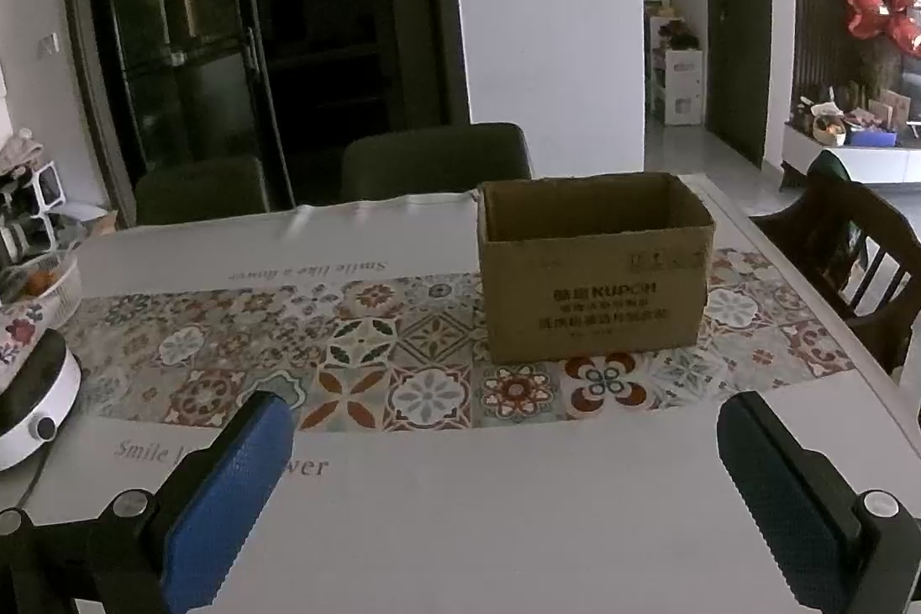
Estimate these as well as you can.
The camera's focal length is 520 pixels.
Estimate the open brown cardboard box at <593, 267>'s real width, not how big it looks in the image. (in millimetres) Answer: 226
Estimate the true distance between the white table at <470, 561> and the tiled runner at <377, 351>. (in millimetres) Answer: 294
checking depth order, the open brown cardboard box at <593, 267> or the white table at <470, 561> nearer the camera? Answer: white table
